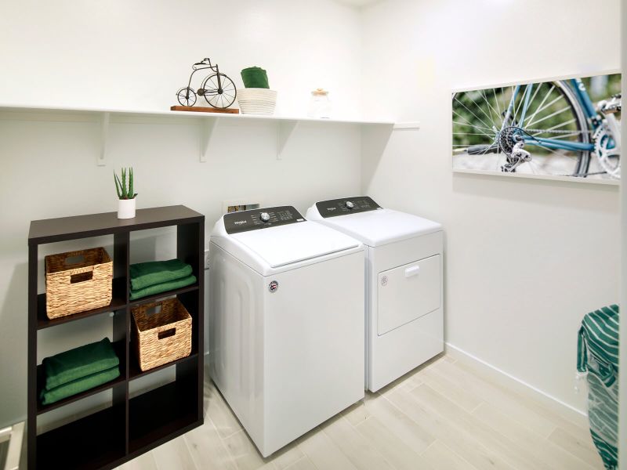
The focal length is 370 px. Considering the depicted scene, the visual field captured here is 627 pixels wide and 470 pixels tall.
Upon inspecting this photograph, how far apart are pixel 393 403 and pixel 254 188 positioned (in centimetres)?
150

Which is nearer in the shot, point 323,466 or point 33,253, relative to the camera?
point 33,253

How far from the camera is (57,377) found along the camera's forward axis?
1469 mm

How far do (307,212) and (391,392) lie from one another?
1.20 m

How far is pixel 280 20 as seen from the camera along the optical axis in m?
2.33

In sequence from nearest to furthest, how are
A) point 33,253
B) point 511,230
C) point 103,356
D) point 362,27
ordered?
point 33,253
point 103,356
point 511,230
point 362,27

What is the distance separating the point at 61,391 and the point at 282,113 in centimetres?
189

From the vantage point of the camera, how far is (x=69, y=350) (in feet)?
5.54

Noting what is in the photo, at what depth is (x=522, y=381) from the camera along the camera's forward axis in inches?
81.2

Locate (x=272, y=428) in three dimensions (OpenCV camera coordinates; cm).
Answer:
(-18, 86, 163)

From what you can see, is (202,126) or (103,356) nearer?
(103,356)

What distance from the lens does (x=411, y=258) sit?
2.12m

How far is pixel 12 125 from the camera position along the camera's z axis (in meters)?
1.59

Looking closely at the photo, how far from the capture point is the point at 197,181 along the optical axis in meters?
2.12

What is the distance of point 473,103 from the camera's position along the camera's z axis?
208 cm

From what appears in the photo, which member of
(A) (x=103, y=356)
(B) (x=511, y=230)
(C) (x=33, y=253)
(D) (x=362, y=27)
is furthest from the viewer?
(D) (x=362, y=27)

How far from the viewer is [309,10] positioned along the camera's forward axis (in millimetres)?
2455

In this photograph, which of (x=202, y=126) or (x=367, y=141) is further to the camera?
(x=367, y=141)

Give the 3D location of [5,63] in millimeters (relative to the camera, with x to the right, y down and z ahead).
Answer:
(-1315, -730, 1566)

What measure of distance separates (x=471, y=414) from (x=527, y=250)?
0.91 meters

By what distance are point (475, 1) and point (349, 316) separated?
185 centimetres

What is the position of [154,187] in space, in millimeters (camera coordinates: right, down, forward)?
(-859, -255, 1978)

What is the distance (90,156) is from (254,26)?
1.22m
